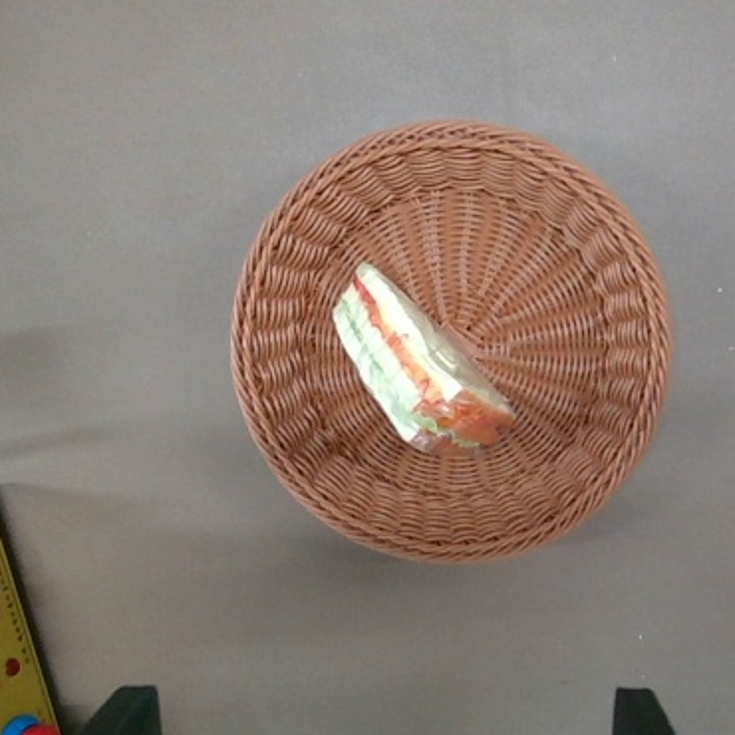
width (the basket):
0.292 m
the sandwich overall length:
0.143 m
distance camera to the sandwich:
0.462 m
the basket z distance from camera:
0.523 m
